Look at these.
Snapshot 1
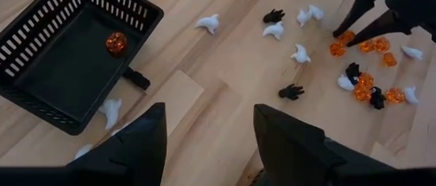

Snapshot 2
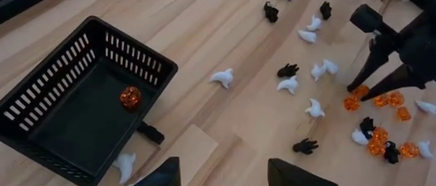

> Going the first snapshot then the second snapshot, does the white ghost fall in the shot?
Yes.
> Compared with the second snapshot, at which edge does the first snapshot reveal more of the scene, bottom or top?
Bottom.
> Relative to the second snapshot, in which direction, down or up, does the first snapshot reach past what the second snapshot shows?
Down.
